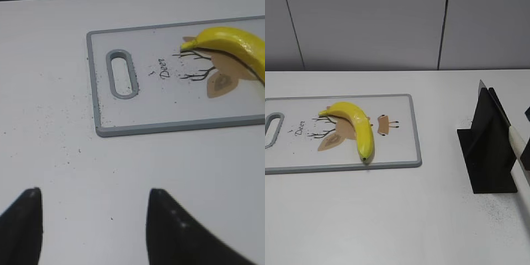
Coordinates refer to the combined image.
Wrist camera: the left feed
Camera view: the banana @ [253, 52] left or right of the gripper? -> Right, I think.
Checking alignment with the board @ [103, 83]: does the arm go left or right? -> Right, I think.
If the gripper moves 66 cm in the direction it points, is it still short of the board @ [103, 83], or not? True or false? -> False
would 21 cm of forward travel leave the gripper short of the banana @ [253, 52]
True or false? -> True
